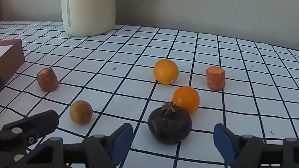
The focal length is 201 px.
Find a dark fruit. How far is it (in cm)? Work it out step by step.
Position in the image: (169, 125)
Edge pixels: (152, 135), (188, 111)
Size in pixels = √((188 - 152)² + (135 - 111)²) = 43 px
True size ≈ 4.2 cm
Depth = focal length × true size / size in pixels = 201 × 4.2 / 43 = 19.6 cm
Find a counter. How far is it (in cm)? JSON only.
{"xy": [273, 91], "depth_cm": 28.4}
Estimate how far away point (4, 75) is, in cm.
23.9
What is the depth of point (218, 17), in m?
0.48
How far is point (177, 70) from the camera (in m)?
0.27
